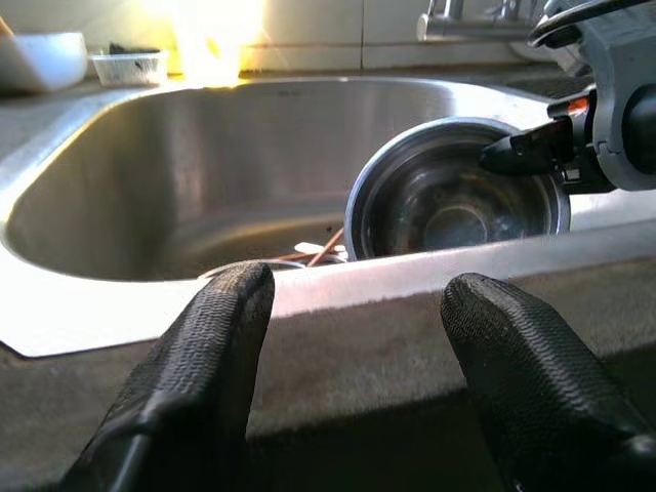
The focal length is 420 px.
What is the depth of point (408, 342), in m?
0.116
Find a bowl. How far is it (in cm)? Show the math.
Pixel: (37, 62)
Edges: (44, 34), (44, 91)
Size in the image = 91 - 34 = 57 px
Physical size ≈ 5.8 cm
Distance = focal length × physical size / size in the image = 420 × 5.8 / 57 = 42.7 cm
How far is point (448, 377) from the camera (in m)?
0.105
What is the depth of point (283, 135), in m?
0.577
